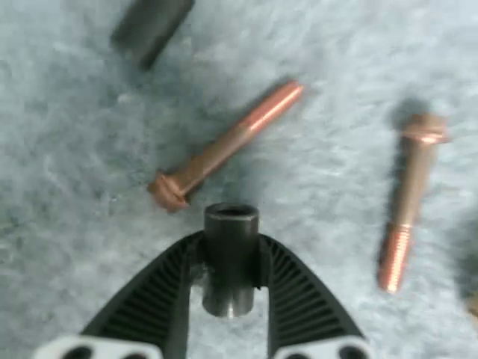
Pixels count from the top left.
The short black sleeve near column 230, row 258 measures 2 cm across.
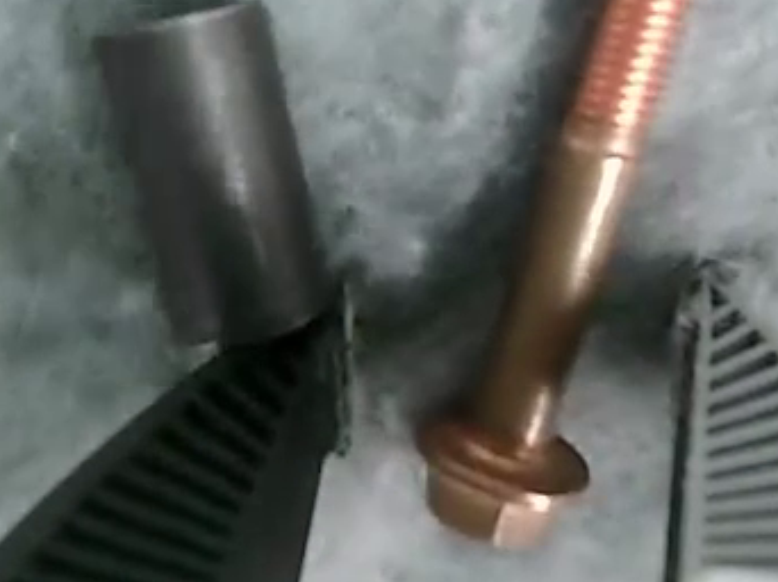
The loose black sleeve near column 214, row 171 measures 2 cm across.
